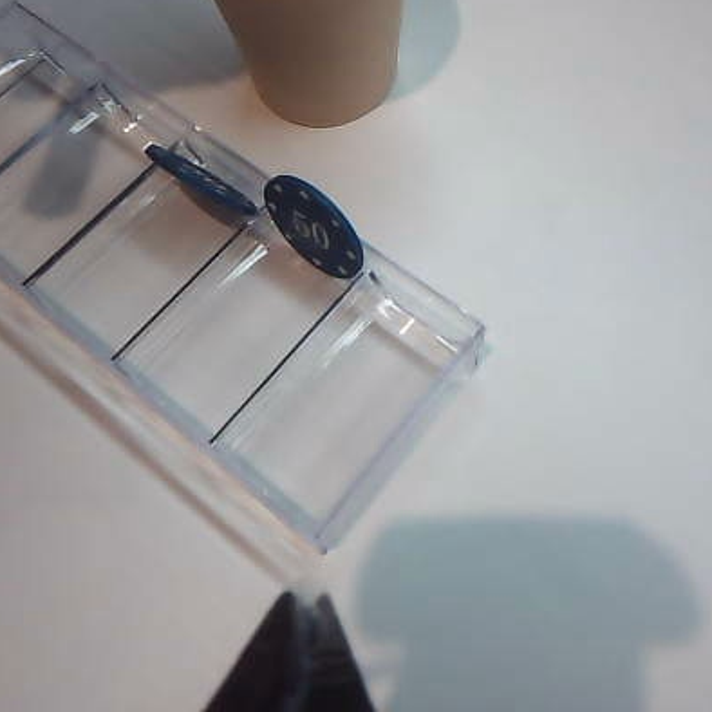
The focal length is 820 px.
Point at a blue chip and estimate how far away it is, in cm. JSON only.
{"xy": [304, 214], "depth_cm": 24.2}
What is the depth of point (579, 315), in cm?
25.3
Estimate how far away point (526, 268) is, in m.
0.262
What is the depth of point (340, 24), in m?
0.246
